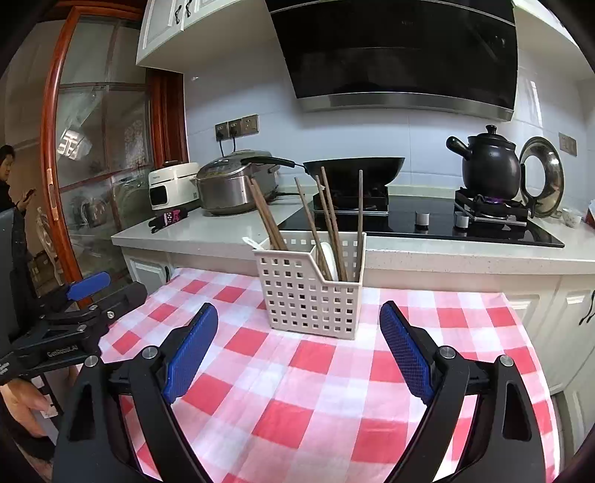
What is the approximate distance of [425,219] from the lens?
450 mm

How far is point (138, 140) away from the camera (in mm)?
947

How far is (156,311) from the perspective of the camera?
0.422 meters

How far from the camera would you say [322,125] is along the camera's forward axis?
890mm

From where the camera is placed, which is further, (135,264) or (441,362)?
(135,264)

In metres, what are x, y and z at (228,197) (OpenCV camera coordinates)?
(-0.238, -0.161, 0.736)

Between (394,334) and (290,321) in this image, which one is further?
(290,321)

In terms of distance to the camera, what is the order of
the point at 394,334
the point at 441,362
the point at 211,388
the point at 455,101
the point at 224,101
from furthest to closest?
the point at 224,101
the point at 455,101
the point at 211,388
the point at 394,334
the point at 441,362

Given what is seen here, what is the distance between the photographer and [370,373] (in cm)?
26.3

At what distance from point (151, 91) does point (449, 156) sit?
1.594 metres

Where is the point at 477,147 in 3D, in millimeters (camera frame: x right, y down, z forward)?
(509, -281, 462)

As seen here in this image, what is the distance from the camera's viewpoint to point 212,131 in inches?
41.83

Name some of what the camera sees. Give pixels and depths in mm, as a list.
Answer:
- basket [309,297]: 317 mm
- chopsticks [329,223]: 350 mm

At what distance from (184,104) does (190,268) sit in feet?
3.501

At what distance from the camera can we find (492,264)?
323 mm

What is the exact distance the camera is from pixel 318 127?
0.899m

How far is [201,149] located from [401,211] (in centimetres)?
108.2

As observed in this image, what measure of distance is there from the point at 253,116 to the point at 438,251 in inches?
39.12
